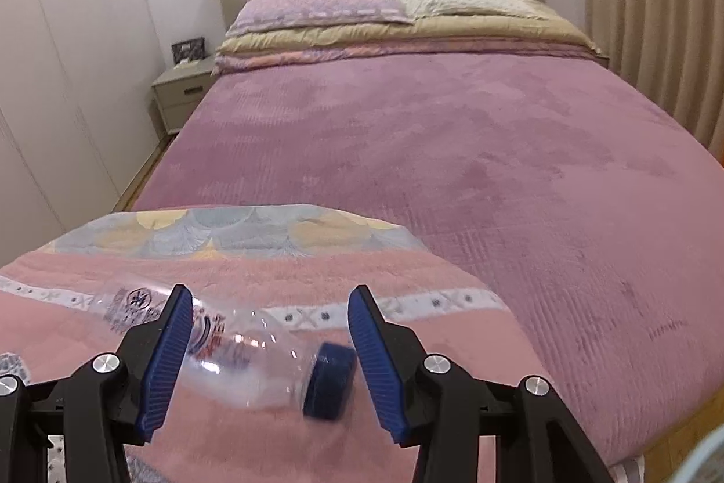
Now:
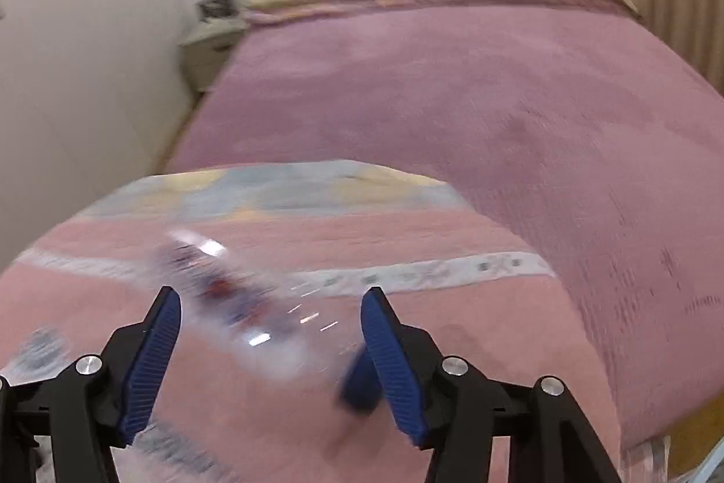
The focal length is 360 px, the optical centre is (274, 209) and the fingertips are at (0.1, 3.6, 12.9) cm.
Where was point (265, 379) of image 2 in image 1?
[226, 406]
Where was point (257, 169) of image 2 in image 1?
[221, 211]
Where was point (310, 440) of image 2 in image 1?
[272, 465]
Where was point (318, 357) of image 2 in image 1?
[280, 381]
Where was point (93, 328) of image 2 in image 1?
[60, 354]
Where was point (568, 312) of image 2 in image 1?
[523, 345]
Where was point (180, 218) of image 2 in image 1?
[143, 254]
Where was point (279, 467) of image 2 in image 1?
out of view
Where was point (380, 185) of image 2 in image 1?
[339, 228]
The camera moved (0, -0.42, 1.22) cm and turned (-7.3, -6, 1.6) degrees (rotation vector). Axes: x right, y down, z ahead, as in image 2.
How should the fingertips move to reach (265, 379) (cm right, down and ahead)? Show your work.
Match in image 1: (226, 406)
Lens distortion: too large to triangulate
Depth ≈ 18.1 cm
Right of the camera ≈ -0.5 cm
Down from the camera ≈ 9.3 cm
From the fingertips = (right, down, depth) - fingertips = (-0.5, 9.3, 18.1) - (0.1, 3.6, 12.9) = (-0.6, 5.7, 5.2) cm
Between the fingers? no
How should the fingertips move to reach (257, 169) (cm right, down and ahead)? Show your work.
Match in image 1: (221, 211)
Lens distortion: small
Corrected for the turn = (221, 211) rotated by (7.3, 6, -1.6) degrees = (258, 166)
Shift in y = 166 - 169 = -3 px, too small to triangulate
Depth ≈ 30.6 cm
Right of the camera = (x - centre x) · depth / focal length = (257 - 274) · 30.6 / 360 = -1.4 cm
Down from the camera = (y - centre y) · depth / focal length = (169 - 209) · 30.6 / 360 = -3.4 cm
From the fingertips = (right, down, depth) - fingertips = (-1.4, -3.4, 30.6) - (0.1, 3.6, 12.9) = (-1.5, -7.0, 17.7) cm
Between the fingers? no
